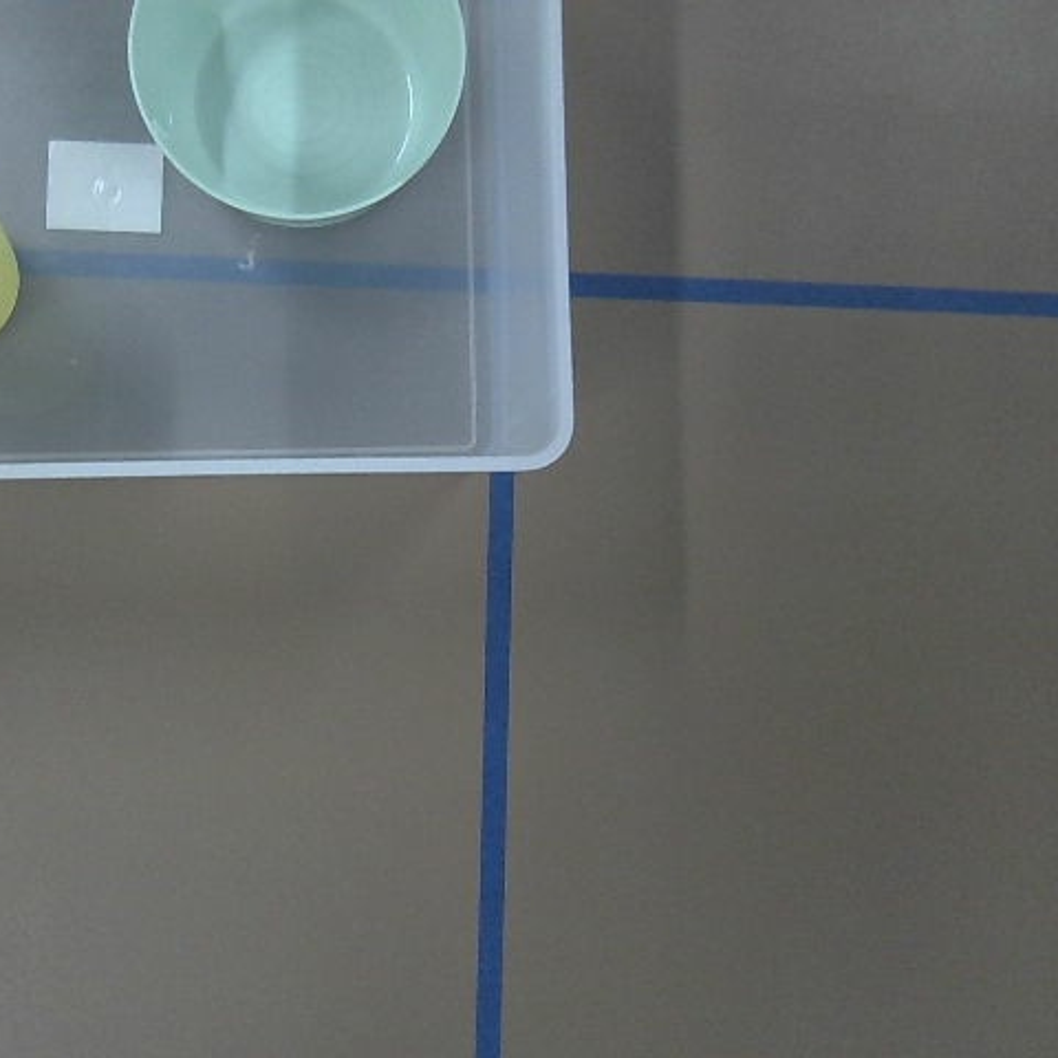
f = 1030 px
<question>How wide does the small white label measure? Roughly is fine. Don't use digits.</question>
<answer>Four centimetres.</answer>
<question>Give me the depth of the small white label. Roughly is fine. Don't use digits.</question>
<answer>Forty centimetres.</answer>
<question>Depth to the pale green bowl, please. Roughly is fine. Don't use digits.</question>
<answer>Forty-one centimetres.</answer>
